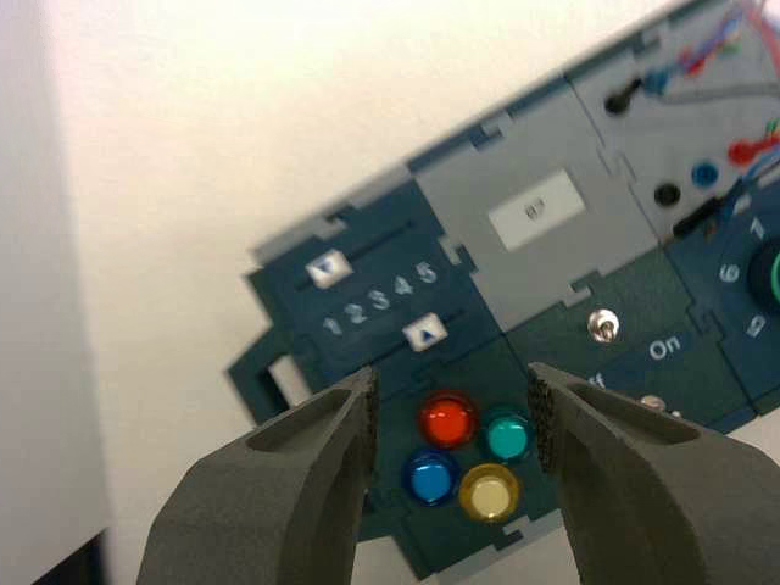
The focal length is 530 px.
- the red button - width: 3 cm
